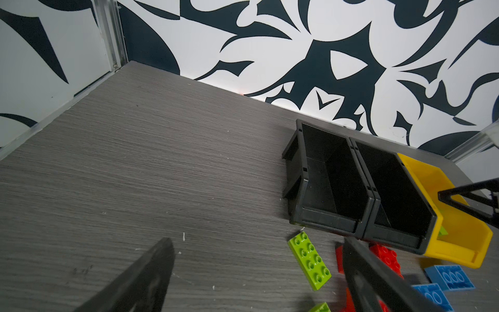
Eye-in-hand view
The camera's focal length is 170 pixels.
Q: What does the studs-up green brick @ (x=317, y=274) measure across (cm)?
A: 3.0 cm
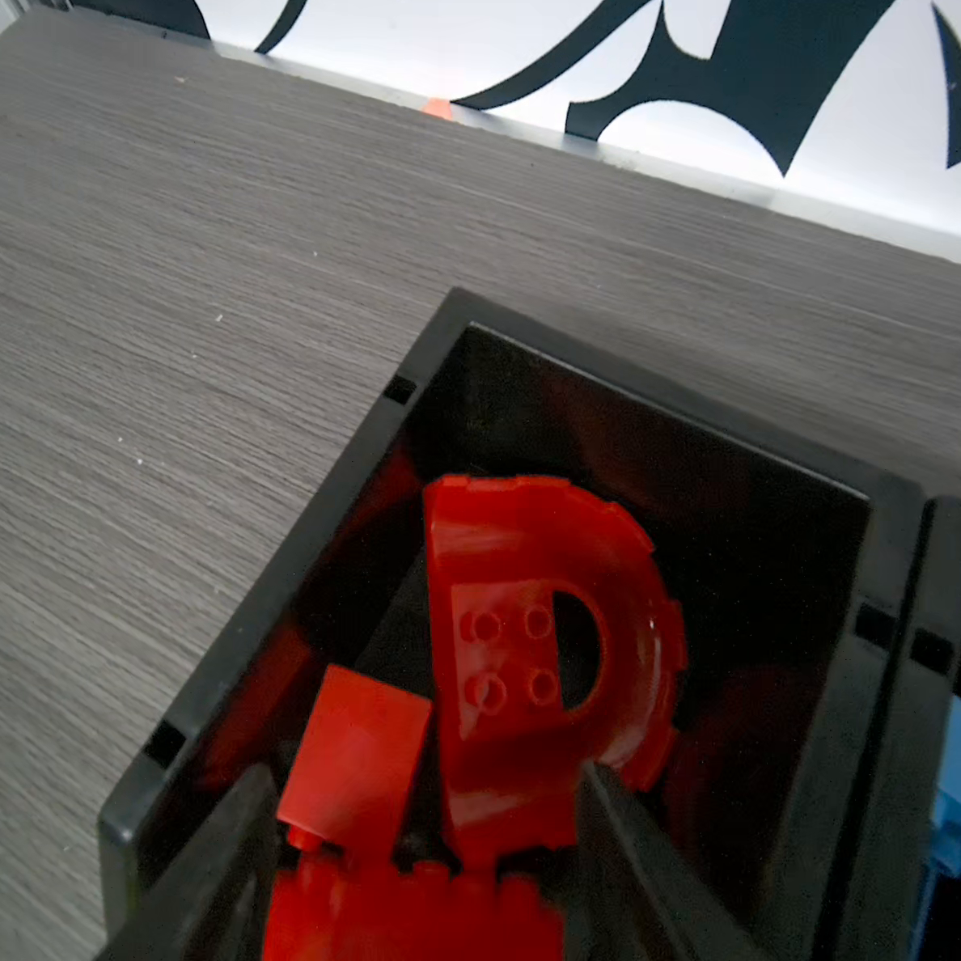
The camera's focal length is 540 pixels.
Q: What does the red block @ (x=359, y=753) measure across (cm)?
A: 2.9 cm
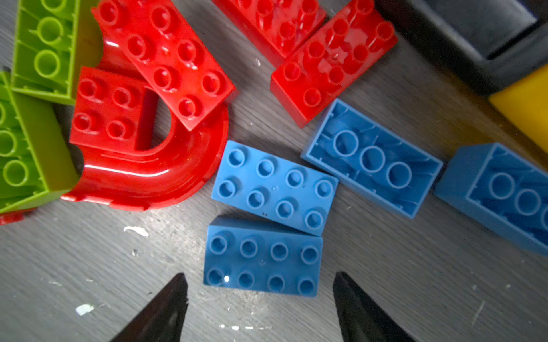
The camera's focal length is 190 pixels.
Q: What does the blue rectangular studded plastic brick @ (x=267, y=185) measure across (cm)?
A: 3.1 cm
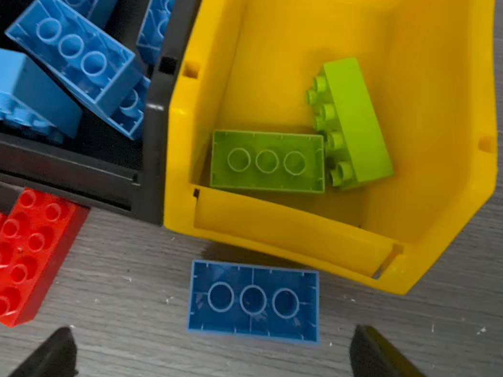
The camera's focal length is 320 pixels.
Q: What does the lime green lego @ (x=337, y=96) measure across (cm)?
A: 3.1 cm
